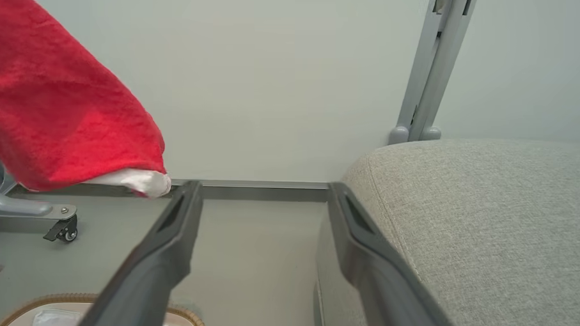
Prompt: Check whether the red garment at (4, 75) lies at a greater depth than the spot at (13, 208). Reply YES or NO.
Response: NO

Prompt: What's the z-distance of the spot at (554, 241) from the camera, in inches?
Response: Approx. 10.7 in

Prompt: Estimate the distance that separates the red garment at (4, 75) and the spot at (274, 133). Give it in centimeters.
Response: Approx. 54.6 cm

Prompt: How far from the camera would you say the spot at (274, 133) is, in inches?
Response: Approx. 27.6 in

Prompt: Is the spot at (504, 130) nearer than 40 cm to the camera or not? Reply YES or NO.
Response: NO

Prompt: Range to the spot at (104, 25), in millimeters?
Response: Approx. 552 mm

